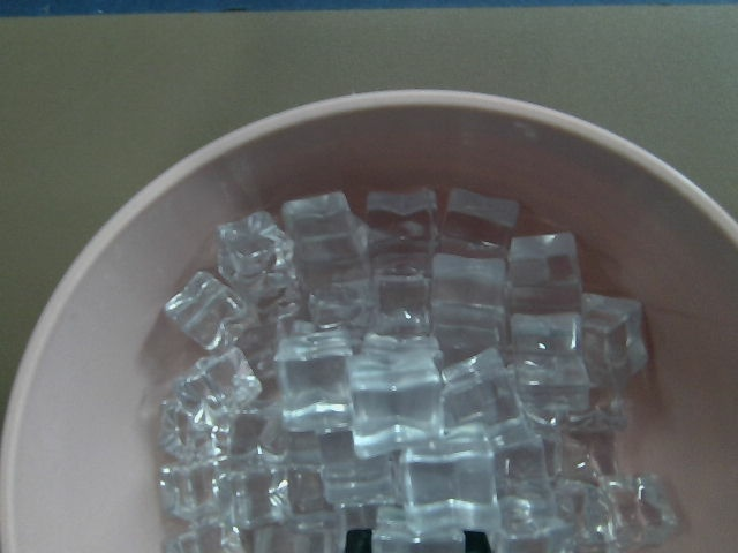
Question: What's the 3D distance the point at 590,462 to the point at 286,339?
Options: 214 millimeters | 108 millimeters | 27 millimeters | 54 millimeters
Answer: 108 millimeters

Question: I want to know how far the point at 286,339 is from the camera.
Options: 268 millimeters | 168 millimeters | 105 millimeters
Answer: 168 millimeters

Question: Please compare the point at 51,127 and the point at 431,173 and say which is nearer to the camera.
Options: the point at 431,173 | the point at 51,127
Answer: the point at 431,173

